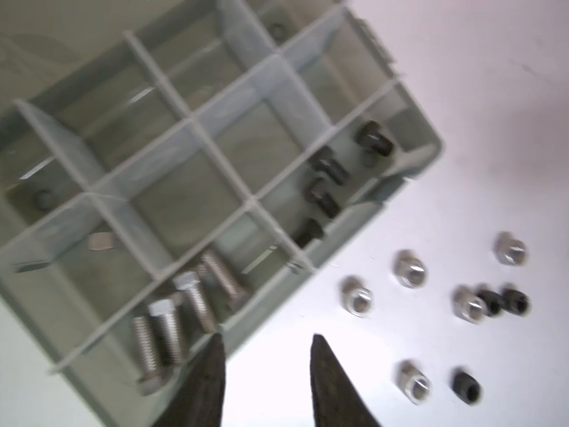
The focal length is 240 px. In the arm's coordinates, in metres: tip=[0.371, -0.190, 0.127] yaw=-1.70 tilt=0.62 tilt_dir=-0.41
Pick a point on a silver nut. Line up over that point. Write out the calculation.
Silver nut: pixel (510, 248)
Spot straight below the gripper: (246, 299)
Offset right in the picture ≈ 0.260 m
Offset up in the picture ≈ 0.035 m
Picture right, in the arm's axes = (cos(yaw), sin(yaw)) = (cos(-1.70), sin(-1.70)) = (-0.129, -0.992)
Picture up, in the arm's axes = (-sin(yaw), cos(yaw)) = (0.992, -0.129)
Move = offset right · picture right + offset up · picture up = 0.260 · (-0.129, -0.992) + 0.035 · (0.992, -0.129) = (0.001, -0.262) m
Target = tip + move = (0.371, -0.190) + (0.001, -0.262) = (0.372, -0.452) m
Distance to move = √(0.001² + (-0.262)²) = 0.262 m
Already lined up (within 0.02 m)? 0.262 ≥ 0.02, so no
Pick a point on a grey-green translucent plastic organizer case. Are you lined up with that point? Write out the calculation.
Grey-green translucent plastic organizer case: pixel (168, 144)
Spot straight below the gripper: (246, 299)
Offset right in the picture ≈ -0.055 m
Offset up in the picture ≈ 0.099 m
Picture right, in the arm's axes = (cos(yaw), sin(yaw)) = (cos(-1.70), sin(-1.70)) = (-0.129, -0.992)
Picture up, in the arm's axes = (-sin(yaw), cos(yaw)) = (0.992, -0.129)
Move = offset right · picture right + offset up · picture up = -0.055 · (-0.129, -0.992) + 0.099 · (0.992, -0.129) = (0.105, 0.042) m
Target = tip + move = (0.371, -0.190) + (0.105, 0.042) = (0.476, -0.148) m
Distance to move = √(0.105² + 0.042²) = 0.113 m
Lined up (within 0.02 m)? 0.113 ≥ 0.02, so no
